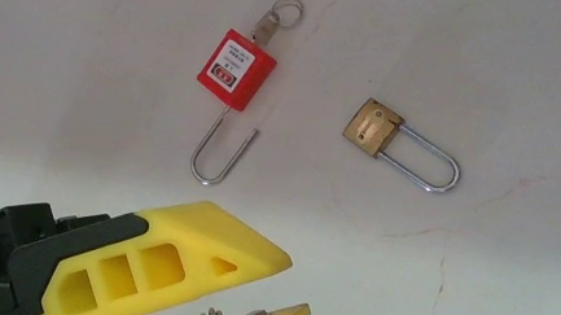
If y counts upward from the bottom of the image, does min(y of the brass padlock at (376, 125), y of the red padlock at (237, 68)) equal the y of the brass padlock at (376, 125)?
yes
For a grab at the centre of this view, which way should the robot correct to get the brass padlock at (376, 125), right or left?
right
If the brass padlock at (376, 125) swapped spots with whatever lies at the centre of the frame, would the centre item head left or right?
right
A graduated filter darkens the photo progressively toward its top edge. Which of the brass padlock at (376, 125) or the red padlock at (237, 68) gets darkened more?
the red padlock
